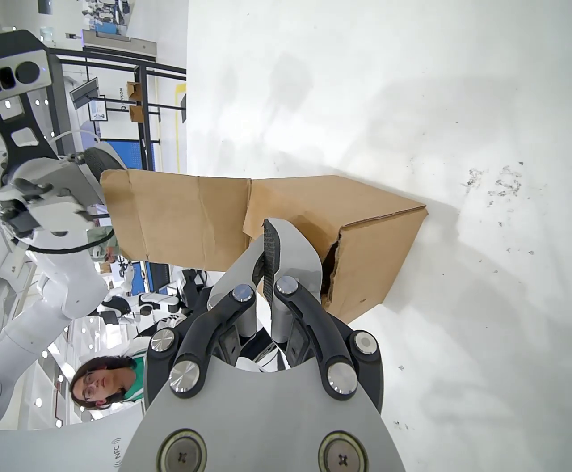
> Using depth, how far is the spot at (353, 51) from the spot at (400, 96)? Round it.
The vector from the spot at (353, 51) to the spot at (400, 96) has a length of 2in.
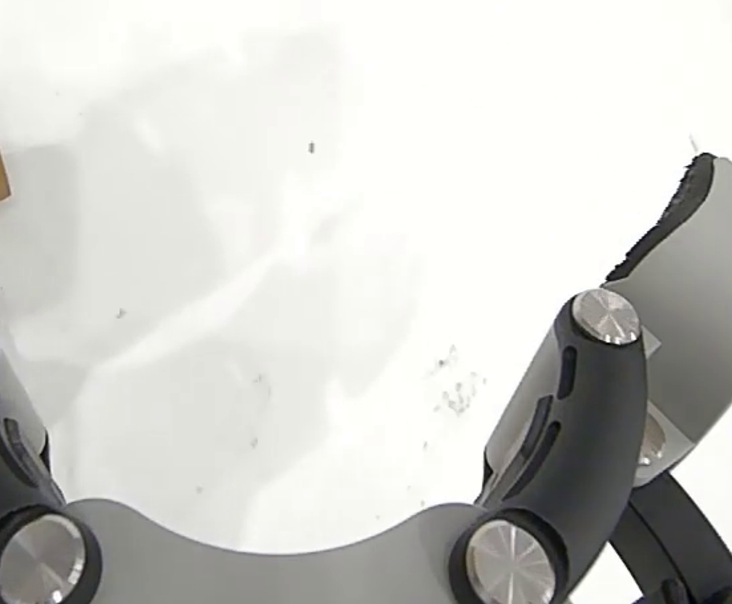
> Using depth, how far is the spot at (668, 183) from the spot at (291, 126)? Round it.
The vector from the spot at (668, 183) to the spot at (291, 126) has a length of 8in.
